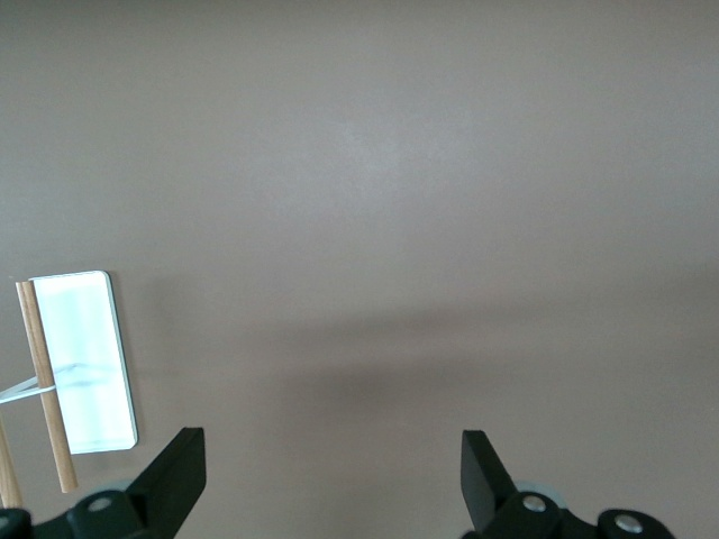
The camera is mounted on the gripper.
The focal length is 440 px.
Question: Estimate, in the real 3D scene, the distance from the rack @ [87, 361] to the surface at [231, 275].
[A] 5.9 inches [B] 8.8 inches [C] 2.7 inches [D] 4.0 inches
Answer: [B]

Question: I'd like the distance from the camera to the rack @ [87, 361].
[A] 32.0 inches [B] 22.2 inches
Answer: [B]

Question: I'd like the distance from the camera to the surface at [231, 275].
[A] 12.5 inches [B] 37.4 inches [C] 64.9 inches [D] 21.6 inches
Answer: [D]

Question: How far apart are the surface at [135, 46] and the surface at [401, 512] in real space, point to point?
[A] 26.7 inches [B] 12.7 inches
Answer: [A]

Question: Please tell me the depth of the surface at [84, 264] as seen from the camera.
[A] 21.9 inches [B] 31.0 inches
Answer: [A]

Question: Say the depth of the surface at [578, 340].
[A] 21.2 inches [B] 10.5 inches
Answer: [A]

